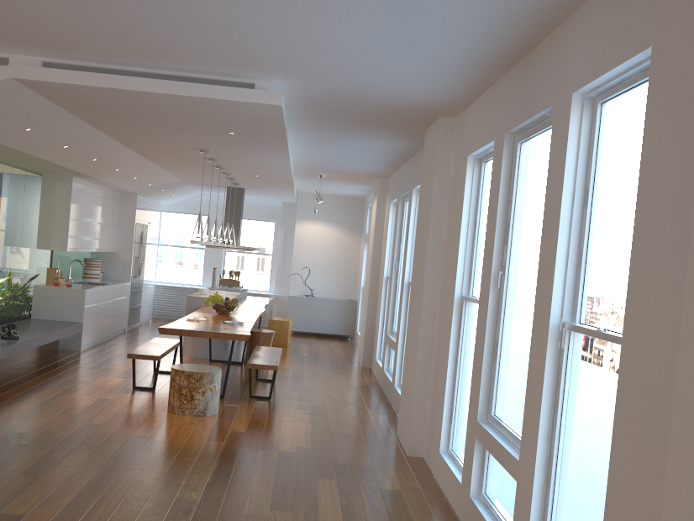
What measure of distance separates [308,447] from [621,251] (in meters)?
3.67

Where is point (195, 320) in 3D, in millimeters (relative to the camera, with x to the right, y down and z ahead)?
(-1650, 654, 8089)

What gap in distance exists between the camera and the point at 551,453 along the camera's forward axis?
10.6 feet

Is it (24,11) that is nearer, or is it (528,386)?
(528,386)

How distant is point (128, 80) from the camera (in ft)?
16.5

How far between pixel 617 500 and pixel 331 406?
5361 millimetres

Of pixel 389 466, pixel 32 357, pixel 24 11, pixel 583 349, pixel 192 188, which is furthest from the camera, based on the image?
pixel 192 188

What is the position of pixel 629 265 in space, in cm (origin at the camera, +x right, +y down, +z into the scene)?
(95, 2, 251)

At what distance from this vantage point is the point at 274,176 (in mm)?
9993

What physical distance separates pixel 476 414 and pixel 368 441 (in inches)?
82.9

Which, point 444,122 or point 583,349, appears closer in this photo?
point 583,349

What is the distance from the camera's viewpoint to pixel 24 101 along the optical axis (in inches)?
220

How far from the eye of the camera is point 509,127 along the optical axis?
13.9 feet

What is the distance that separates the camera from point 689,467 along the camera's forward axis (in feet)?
5.85

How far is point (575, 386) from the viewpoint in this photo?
3.09 metres

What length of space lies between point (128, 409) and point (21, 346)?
1764mm

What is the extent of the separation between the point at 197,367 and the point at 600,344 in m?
4.67

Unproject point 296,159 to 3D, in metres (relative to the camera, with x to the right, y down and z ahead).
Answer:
(-0.64, -1.26, 9.35)

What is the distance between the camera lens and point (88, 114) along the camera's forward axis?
6.23 metres

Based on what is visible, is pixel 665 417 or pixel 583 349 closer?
pixel 665 417

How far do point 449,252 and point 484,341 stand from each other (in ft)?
4.55

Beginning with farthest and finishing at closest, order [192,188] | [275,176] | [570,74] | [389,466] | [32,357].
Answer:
[192,188] → [275,176] → [32,357] → [389,466] → [570,74]

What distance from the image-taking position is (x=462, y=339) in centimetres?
527
